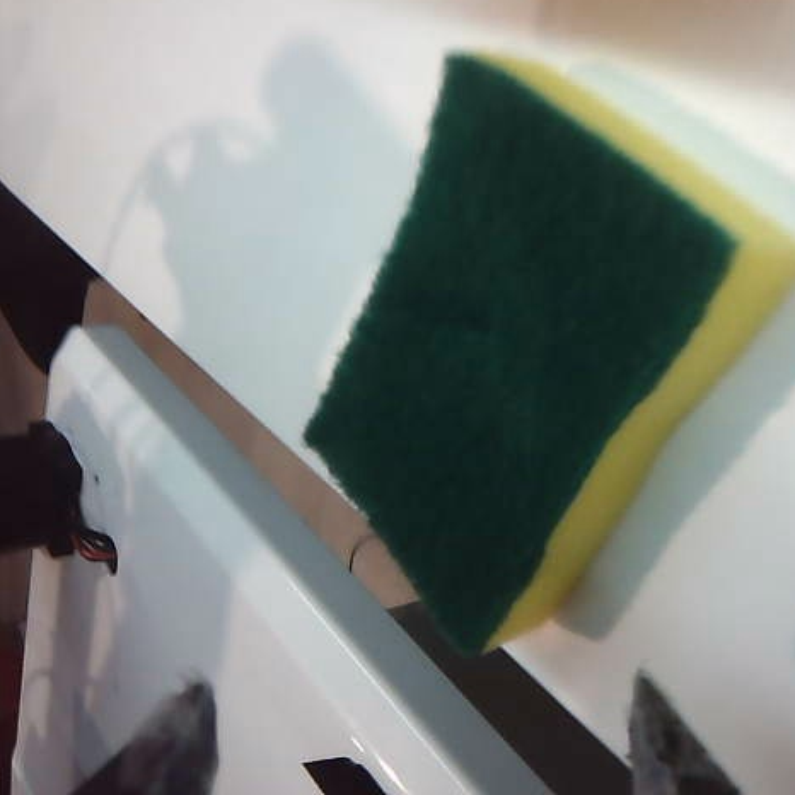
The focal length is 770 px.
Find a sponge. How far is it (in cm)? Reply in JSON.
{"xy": [575, 282], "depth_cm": 13.2}
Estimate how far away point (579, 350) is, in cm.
13.3
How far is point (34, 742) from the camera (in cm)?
49.6
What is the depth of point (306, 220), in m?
0.23
